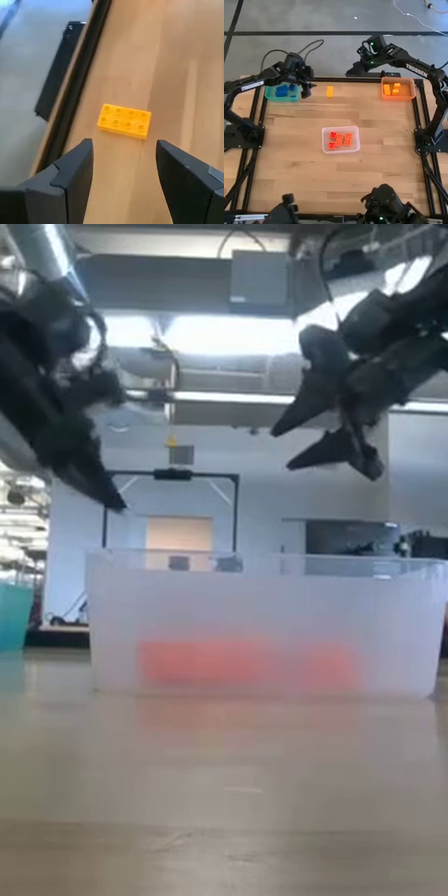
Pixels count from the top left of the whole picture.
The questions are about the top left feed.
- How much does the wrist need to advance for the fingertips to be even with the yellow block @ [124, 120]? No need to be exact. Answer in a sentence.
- For the fingertips to be even with the yellow block @ [124, 120], the arm must advance 0.15 m.
